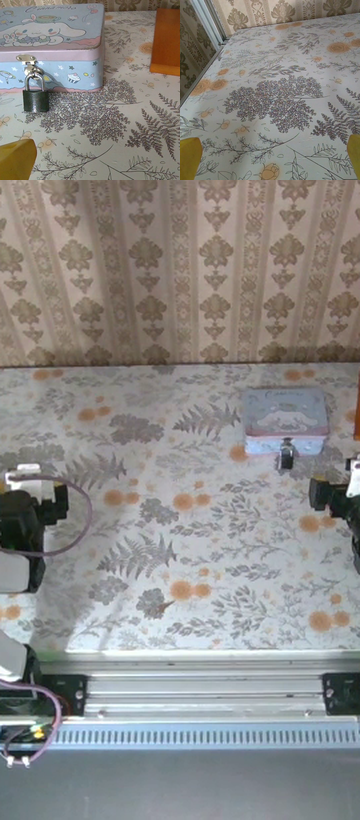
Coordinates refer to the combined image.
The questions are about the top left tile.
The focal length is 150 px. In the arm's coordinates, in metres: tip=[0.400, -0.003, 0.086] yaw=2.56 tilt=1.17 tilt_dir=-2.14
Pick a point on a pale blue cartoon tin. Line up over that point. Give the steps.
Pale blue cartoon tin: pixel (46, 41)
Going straight down, the gripper lands at: (111, 172)
Offset right in the picture ≈ -0.071 m
Offset up in the picture ≈ 0.122 m
Picture right, in the arm's axes = (cos(yaw), sin(yaw)) = (cos(2.56), sin(2.56)) = (-0.836, 0.549)
Picture up, in the arm's axes = (-sin(yaw), cos(yaw)) = (-0.549, -0.836)
Move = offset right * picture right + offset up * picture up = -0.071 * (-0.836, 0.549) + 0.122 * (-0.549, -0.836) = (-0.008, -0.141) m
Target = tip + move = (0.400, -0.003) + (-0.008, -0.141) = (0.392, -0.144) m
Distance to move = sqrt((-0.008)^2 + (-0.141)^2) = 0.141 m
Lined up already (within 0.02 m)? 0.141 >= 0.02, so no
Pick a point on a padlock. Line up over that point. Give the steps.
Padlock: pixel (36, 100)
Going straight down, the gripper lands at: (111, 172)
Offset right in the picture ≈ -0.092 m
Offset up in the picture ≈ 0.078 m
Picture right, in the arm's axes = (cos(yaw), sin(yaw)) = (cos(2.56), sin(2.56)) = (-0.836, 0.549)
Picture up, in the arm's axes = (-sin(yaw), cos(yaw)) = (-0.549, -0.836)
Move = offset right * picture right + offset up * picture up = -0.092 * (-0.836, 0.549) + 0.078 * (-0.549, -0.836) = (0.034, -0.116) m
Target = tip + move = (0.400, -0.003) + (0.034, -0.116) = (0.434, -0.119) m
Distance to move = sqrt(0.034^2 + (-0.116)^2) = 0.121 m
Lined up already (within 0.02 m)? 0.121 >= 0.02, so no
